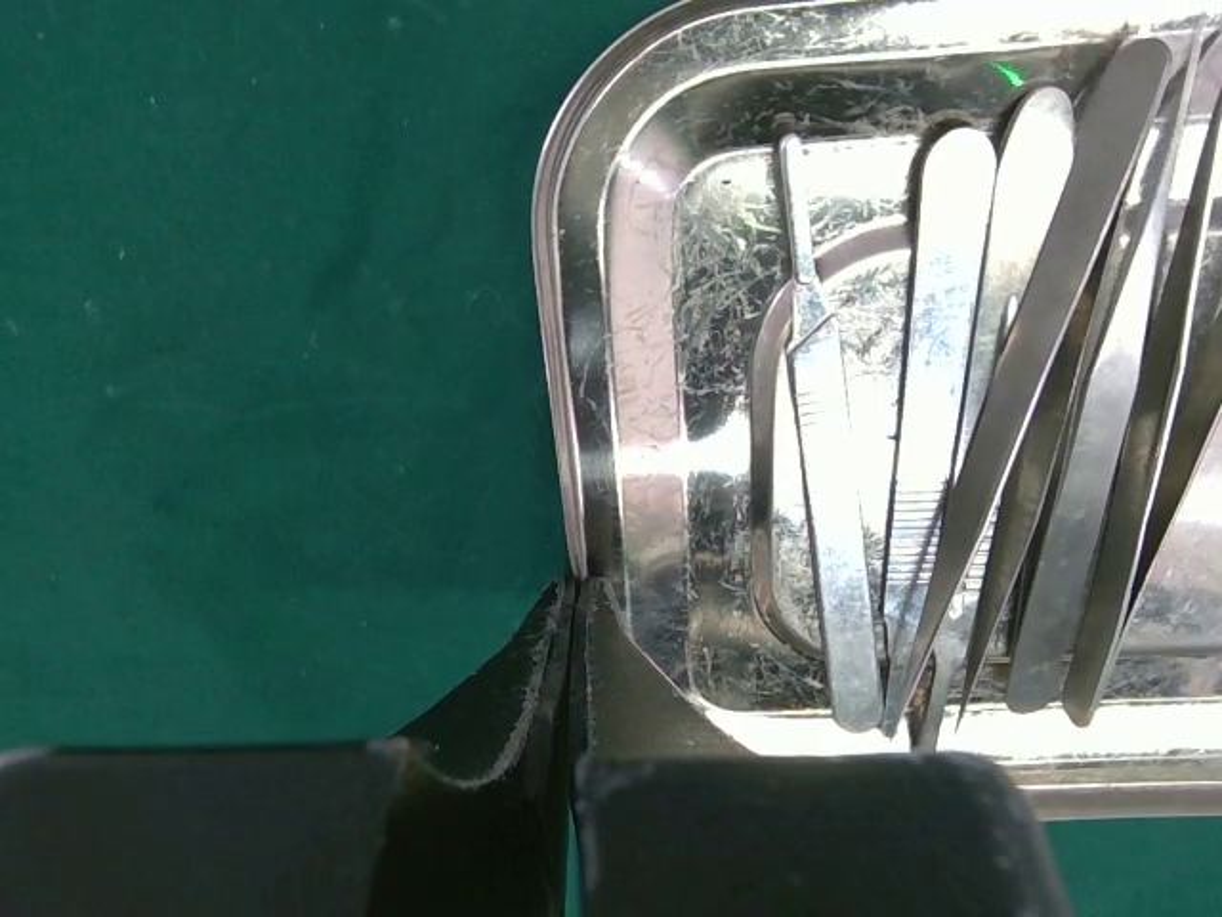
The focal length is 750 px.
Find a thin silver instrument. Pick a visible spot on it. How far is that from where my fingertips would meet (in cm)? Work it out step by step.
Where the fingertips would meet: pixel (582, 587), depth ≈ 14.8 cm
Thin silver instrument: pixel (961, 163), depth ≈ 11.9 cm
Ahead = object depth - fingertip depth = 11.9 - 14.8 = -2.9 cm
Right of the fingertips ≈ 6.3 cm
Down from the fingertips ≈ -7.3 cm
Total distance = √(ahead² + right² + down²) = √((-2.9)² + 6.3² + (-7.3)²) = 10.1 cm
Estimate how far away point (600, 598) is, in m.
0.128
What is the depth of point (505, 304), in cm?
13.0
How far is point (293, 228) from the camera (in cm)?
12.5
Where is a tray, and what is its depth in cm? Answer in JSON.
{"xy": [659, 247], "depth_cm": 12.5}
